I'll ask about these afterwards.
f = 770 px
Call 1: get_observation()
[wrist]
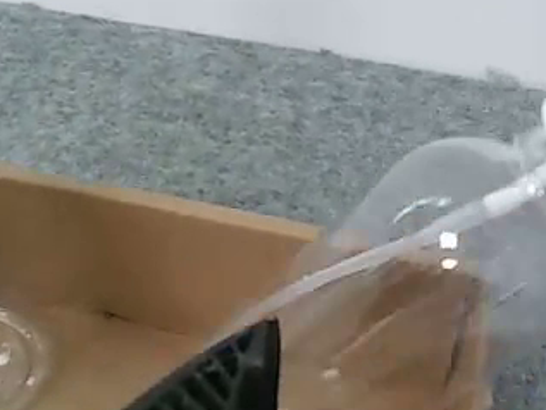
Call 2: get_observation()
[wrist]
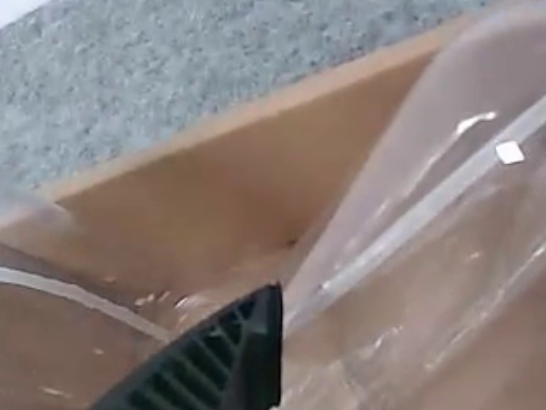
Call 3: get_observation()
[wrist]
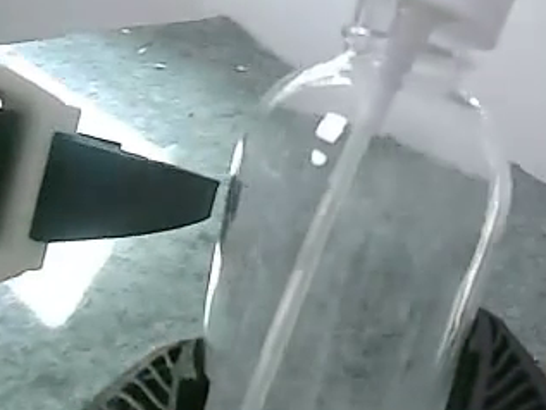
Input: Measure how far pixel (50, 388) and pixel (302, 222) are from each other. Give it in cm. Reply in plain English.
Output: Somewhere around 24.9 centimeters.
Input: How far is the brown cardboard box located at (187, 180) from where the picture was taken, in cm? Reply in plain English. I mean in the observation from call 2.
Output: I'd estimate 18.6 centimeters.
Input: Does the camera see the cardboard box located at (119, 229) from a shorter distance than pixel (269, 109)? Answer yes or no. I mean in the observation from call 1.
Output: yes
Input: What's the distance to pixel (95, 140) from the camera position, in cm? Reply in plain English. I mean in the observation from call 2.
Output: About 31.0 centimeters from the camera.
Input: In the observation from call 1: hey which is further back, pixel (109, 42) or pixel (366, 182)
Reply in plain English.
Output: I think pixel (109, 42).
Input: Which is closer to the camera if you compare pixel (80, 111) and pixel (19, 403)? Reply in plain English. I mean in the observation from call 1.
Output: That would be pixel (19, 403).
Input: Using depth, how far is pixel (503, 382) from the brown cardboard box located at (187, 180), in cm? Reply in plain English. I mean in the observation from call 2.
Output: It's about 8.7 centimeters.
